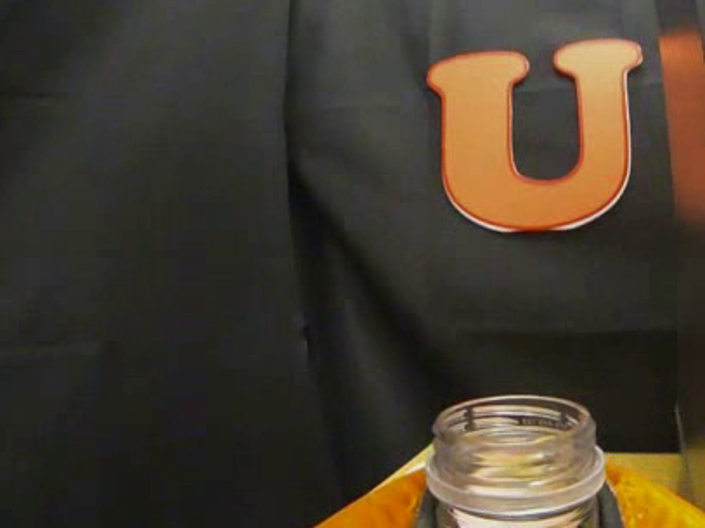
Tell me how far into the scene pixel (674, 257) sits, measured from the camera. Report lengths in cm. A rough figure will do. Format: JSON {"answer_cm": 56}
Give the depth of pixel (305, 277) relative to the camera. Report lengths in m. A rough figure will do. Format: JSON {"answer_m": 0.86}
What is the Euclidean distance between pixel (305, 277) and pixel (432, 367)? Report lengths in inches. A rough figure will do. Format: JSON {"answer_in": 10}
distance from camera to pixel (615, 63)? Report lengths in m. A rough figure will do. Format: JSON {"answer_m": 0.59}
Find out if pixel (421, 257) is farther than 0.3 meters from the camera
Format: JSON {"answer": true}
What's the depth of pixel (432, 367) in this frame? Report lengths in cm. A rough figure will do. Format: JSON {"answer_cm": 76}
